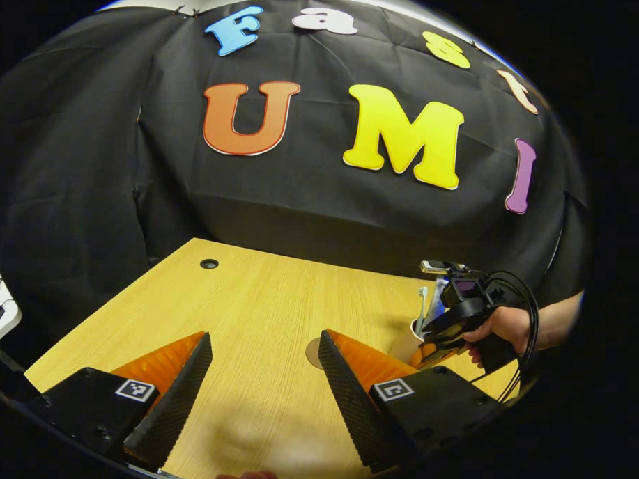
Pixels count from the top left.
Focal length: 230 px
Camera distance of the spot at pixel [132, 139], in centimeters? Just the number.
46.4

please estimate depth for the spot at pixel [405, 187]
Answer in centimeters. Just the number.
56.8

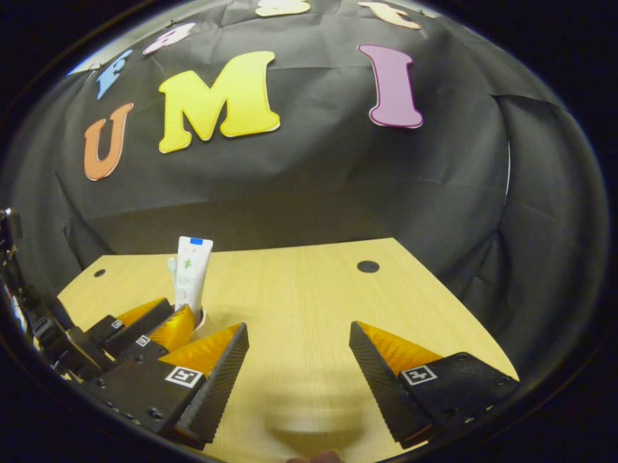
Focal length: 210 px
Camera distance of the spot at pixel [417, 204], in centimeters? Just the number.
52.3

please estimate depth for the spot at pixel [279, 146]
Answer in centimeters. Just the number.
45.4

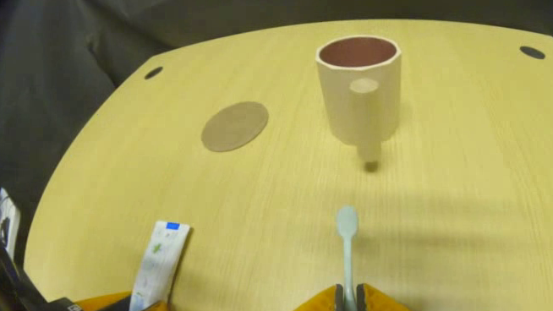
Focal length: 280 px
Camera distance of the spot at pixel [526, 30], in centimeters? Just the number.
35.3

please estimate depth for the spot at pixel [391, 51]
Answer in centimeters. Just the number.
22.7

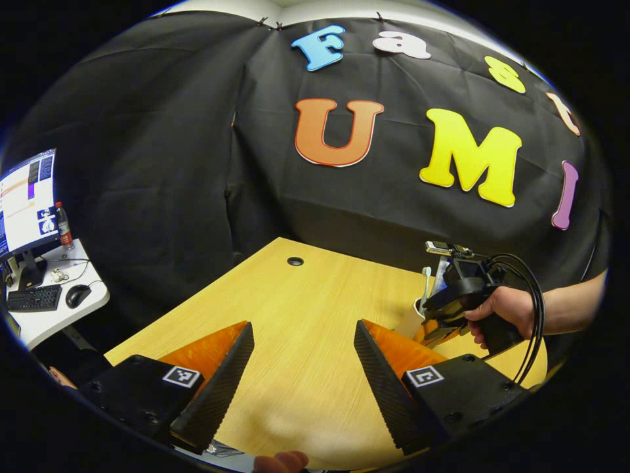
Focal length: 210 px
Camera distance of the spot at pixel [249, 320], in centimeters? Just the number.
37.6

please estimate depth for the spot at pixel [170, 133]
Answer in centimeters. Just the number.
47.8

